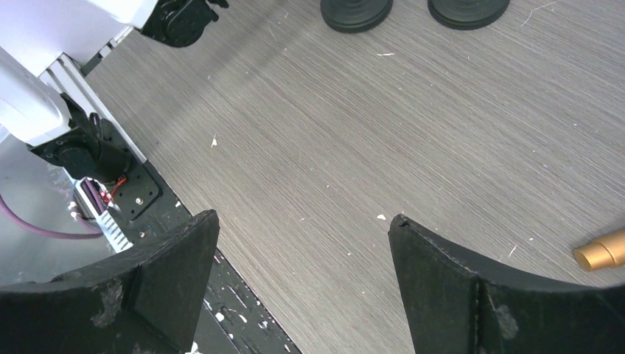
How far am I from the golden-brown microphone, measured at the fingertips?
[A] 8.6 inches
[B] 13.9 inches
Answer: [B]
